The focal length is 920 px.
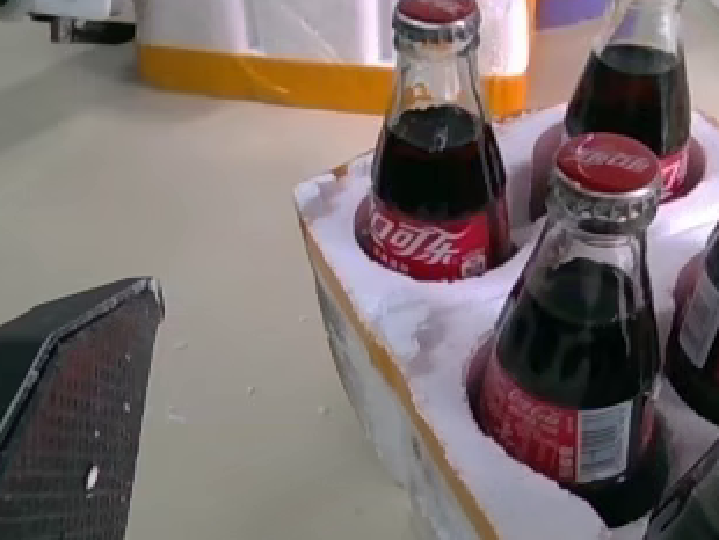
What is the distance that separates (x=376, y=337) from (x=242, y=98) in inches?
12.14

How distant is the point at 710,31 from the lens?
24.53 inches

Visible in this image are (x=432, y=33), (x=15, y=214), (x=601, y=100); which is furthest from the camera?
(x=15, y=214)

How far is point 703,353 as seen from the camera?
293mm

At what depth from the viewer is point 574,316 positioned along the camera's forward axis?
9.49 inches

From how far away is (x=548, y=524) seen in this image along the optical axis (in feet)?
0.815

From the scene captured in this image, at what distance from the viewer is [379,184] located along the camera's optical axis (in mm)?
319

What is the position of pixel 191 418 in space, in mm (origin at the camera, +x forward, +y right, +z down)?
(391, -71, 63)

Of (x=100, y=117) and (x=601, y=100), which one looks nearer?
(x=601, y=100)

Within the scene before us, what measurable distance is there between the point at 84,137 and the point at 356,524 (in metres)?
0.312

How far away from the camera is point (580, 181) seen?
0.221 m

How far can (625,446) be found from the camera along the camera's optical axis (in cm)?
26.4

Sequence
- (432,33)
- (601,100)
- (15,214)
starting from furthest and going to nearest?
(15,214)
(601,100)
(432,33)

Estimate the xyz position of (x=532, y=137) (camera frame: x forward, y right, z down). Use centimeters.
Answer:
(37.7, 7.1, -5.4)

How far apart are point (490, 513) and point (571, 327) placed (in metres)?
0.056

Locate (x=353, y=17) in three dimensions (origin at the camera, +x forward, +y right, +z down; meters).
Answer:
(0.520, -0.003, -0.144)

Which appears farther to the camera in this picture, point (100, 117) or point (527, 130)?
point (100, 117)

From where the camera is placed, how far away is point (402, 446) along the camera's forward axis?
321 mm

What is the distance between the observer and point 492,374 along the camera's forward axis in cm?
27.6

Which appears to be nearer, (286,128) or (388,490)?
(388,490)

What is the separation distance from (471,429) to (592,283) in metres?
0.064
